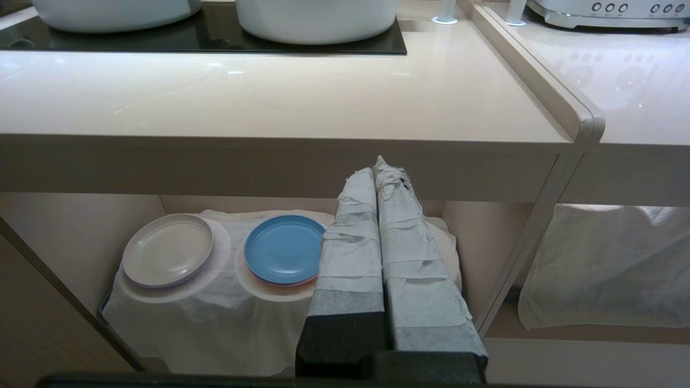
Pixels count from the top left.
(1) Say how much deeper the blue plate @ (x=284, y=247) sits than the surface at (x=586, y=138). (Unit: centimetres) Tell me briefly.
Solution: Depth difference is 38.8 cm.
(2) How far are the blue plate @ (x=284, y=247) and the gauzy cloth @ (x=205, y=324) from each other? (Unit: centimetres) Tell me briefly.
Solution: I get 21.6 cm.
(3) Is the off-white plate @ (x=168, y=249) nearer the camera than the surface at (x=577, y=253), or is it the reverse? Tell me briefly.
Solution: The surface at (x=577, y=253) is closer to the camera.
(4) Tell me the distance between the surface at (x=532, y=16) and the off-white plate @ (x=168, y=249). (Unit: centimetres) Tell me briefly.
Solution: About 94.9 cm, straight-line.
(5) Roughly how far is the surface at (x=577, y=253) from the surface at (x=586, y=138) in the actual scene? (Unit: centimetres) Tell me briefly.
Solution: Estimated: 36.8 cm.
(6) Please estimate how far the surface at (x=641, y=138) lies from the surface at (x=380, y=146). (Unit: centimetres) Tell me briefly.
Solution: About 29.5 cm.
